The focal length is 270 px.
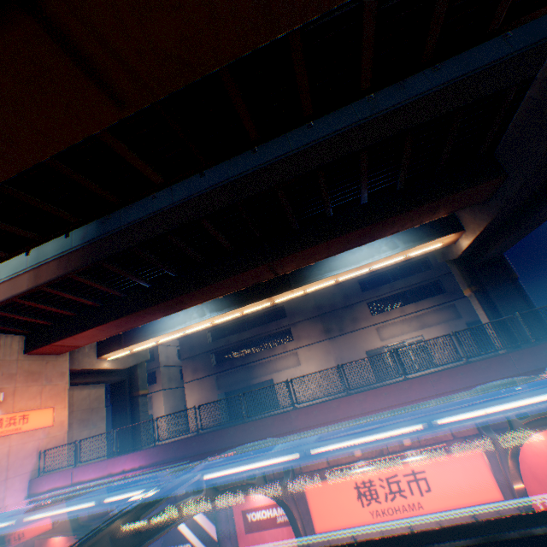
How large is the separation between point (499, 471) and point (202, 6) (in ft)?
50.3

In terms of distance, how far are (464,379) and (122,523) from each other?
465 inches

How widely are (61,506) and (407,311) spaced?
31714 mm

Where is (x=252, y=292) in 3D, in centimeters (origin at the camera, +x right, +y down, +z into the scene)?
(-149, 137, 1950)

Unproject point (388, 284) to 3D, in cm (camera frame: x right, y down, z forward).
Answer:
(1362, 127, 3241)

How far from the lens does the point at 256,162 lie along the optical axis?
11.5 metres

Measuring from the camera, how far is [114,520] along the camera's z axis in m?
3.75

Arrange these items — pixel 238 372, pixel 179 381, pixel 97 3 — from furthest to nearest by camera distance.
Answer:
pixel 179 381
pixel 238 372
pixel 97 3

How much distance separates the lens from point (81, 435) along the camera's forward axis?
68.8 ft

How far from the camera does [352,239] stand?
13.8m

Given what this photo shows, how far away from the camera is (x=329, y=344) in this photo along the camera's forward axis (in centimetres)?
3225

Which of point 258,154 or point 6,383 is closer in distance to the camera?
point 258,154

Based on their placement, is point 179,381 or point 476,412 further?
point 179,381

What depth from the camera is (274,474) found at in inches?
453

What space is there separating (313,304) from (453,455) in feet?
80.5

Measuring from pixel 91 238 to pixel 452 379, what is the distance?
55.2 ft

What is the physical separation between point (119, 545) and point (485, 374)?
12.4 m

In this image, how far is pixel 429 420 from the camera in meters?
5.05

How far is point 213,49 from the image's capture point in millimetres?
4867

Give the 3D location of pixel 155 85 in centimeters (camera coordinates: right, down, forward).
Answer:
(-222, -354, 516)

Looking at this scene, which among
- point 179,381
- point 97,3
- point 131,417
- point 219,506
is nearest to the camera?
point 97,3

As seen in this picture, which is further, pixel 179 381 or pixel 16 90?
pixel 179 381

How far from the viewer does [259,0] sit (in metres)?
4.43
